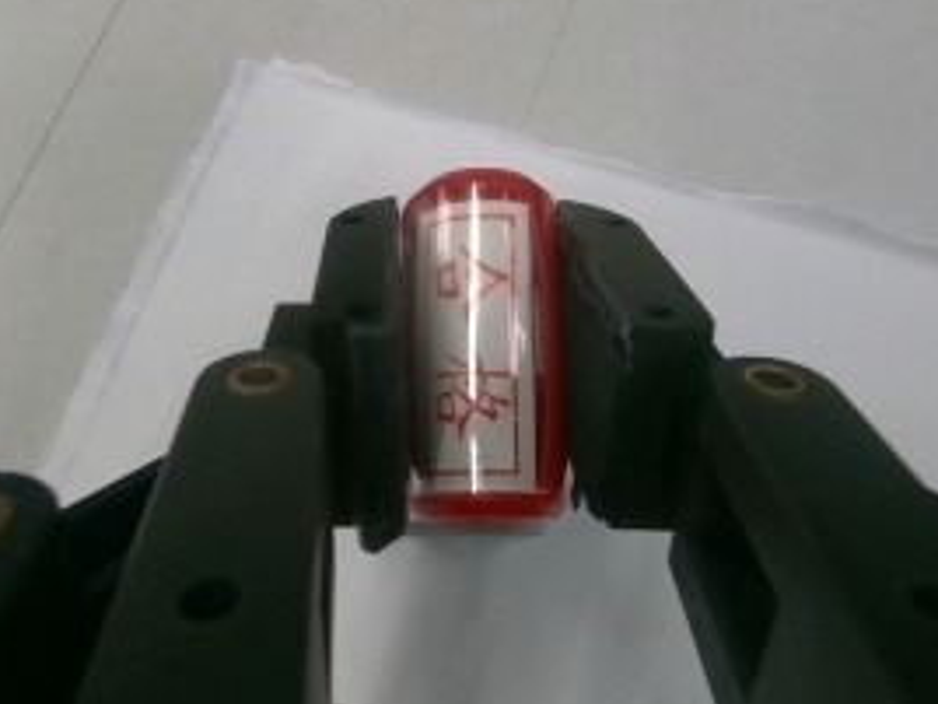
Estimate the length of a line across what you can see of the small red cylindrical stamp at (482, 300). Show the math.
Actual span: about 4.9 cm
Opposite edges: (478, 169), (489, 519)
Span in pixels = sqrt((489 - 478)^2 + (519 - 169)^2) = 350 px
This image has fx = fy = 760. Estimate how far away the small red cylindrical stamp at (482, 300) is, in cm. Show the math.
Depth = focal length * actual span / span in pixels = 760 * 4.9 / 350 = 10.6 cm
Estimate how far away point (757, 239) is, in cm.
14.1
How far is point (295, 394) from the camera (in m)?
0.077
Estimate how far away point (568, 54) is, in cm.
15.5
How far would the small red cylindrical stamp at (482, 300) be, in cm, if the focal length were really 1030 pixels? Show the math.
Depth = focal length * actual span / span in pixels = 1030 * 4.9 / 350 = 14.4 cm
